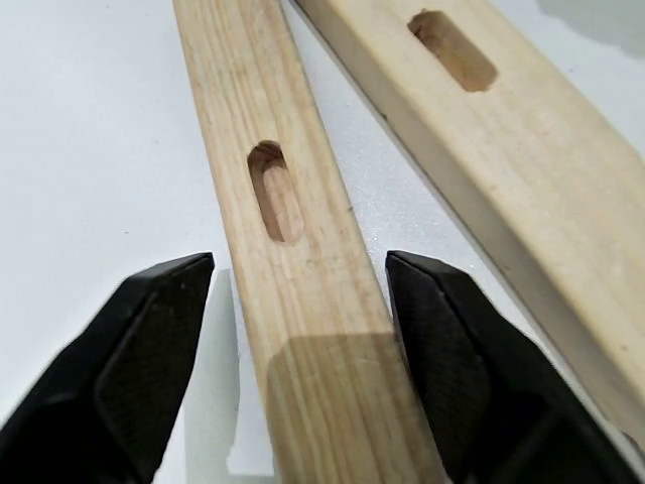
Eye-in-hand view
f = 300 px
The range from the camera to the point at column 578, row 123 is 3.4 inches.
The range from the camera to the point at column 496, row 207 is 3.3 inches.
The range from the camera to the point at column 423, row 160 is 4.2 inches.
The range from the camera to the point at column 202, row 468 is 3.8 inches.
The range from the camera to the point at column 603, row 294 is 2.9 inches.
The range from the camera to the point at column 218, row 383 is 4.0 inches.
